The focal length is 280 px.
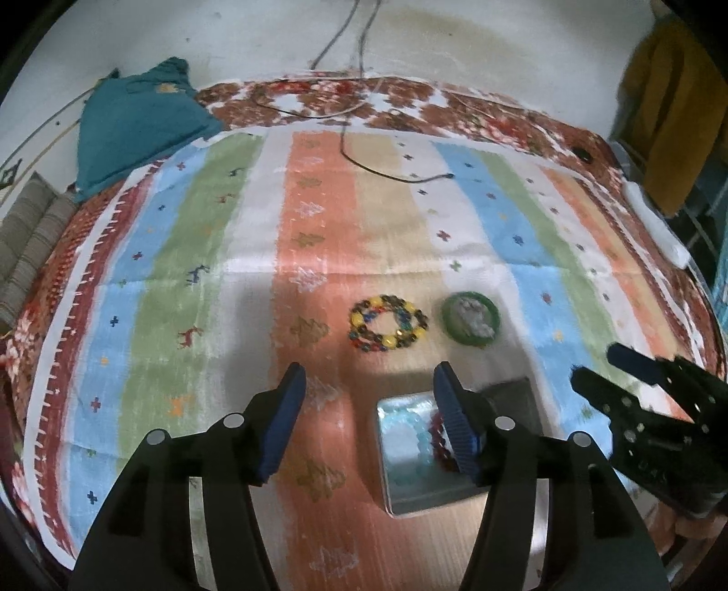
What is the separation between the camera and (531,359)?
296 mm

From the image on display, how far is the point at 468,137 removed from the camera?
63.6 cm

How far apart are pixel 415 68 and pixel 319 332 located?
92.0 cm

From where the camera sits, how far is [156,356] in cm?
23.9

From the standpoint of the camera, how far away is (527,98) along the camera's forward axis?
2.424 feet

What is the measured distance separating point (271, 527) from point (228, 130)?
0.739 meters

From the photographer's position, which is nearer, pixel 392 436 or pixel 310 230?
pixel 392 436

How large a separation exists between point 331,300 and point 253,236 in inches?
5.67

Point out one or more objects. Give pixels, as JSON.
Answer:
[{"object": "multicoloured bead bracelet", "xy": [388, 328]}, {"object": "green bangle", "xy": [471, 319]}, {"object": "mustard garment", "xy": [674, 105]}]

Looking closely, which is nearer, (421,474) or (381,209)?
(421,474)

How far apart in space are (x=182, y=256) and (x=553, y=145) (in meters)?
1.092

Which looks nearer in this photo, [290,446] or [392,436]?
[290,446]

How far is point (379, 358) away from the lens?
27.9 cm

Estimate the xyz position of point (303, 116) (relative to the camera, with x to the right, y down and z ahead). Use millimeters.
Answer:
(-164, -462, 580)

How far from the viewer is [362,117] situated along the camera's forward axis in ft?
1.981

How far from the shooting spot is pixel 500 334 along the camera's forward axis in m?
0.311

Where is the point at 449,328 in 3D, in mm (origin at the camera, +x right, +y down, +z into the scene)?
(92, 33, 311)

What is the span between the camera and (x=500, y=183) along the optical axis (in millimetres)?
516
